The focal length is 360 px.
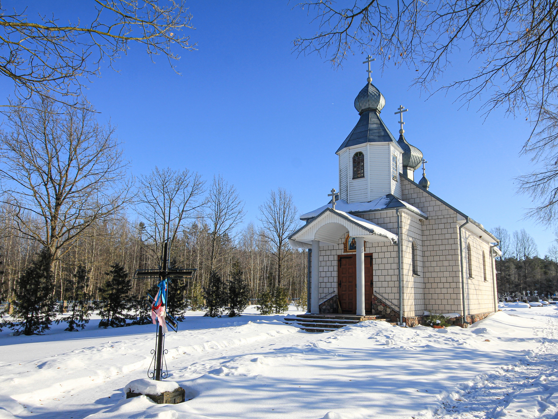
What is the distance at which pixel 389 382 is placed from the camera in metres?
5.66

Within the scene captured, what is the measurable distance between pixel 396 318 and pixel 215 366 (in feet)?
28.3

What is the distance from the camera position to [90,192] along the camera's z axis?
18072 millimetres

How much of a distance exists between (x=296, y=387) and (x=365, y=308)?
1000cm

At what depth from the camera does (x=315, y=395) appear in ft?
16.2

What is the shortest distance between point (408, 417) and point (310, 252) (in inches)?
510

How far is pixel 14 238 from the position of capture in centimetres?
4012

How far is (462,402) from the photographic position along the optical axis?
5.36 meters

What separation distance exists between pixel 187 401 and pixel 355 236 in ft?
31.5

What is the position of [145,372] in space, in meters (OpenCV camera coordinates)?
(-2.70, 3.30, 7.39)

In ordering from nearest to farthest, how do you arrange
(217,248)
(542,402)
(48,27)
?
(48,27) → (542,402) → (217,248)

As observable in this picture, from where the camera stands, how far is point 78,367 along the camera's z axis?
7.09 metres

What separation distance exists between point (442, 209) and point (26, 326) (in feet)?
57.8

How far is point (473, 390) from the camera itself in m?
5.95

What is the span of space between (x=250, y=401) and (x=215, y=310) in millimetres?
15547

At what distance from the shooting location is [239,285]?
788 inches

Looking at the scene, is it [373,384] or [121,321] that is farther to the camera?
[121,321]

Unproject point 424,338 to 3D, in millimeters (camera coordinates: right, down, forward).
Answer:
(4112, 3657, 10262)

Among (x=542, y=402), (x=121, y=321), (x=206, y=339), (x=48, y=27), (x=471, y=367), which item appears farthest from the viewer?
(x=121, y=321)

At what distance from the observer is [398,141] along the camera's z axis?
21.6 metres

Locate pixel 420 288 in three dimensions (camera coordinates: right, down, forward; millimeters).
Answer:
(6004, 3349, 15366)

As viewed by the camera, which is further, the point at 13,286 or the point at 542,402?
the point at 13,286

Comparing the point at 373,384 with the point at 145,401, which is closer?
the point at 145,401
